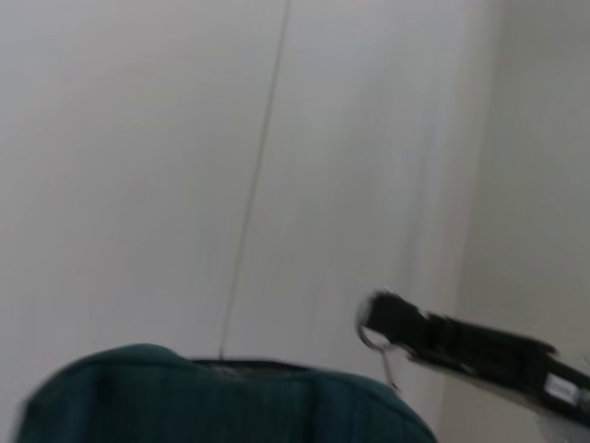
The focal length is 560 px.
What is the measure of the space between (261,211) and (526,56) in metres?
1.311

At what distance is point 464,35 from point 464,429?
3.337 ft

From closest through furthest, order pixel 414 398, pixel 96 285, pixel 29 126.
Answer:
1. pixel 29 126
2. pixel 96 285
3. pixel 414 398

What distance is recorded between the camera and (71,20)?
1.336 feet

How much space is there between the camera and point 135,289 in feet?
1.623

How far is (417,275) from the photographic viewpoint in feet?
3.956

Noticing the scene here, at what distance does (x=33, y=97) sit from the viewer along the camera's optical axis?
1.277 feet

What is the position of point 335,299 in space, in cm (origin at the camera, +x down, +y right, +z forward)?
(11.5, 7.0, 85.6)

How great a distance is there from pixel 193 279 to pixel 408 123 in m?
0.623

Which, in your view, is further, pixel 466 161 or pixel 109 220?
pixel 466 161

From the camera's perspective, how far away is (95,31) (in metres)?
0.426

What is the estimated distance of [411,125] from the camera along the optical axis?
1055 mm

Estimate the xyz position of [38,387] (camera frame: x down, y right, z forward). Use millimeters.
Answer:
(121, -186, 422)

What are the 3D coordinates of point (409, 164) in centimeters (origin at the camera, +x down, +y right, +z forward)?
(-11.4, 23.0, 107.1)

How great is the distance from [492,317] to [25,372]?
136.8 centimetres

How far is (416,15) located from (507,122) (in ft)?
2.469

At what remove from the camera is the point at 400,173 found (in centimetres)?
103.2

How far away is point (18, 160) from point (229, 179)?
0.777ft

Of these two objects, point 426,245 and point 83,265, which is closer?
point 83,265

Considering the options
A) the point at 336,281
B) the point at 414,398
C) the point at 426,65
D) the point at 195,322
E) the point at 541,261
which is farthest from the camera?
the point at 541,261

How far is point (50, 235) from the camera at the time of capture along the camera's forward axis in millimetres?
414

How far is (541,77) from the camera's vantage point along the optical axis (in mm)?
1607

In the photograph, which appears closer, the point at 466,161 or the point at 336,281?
the point at 336,281
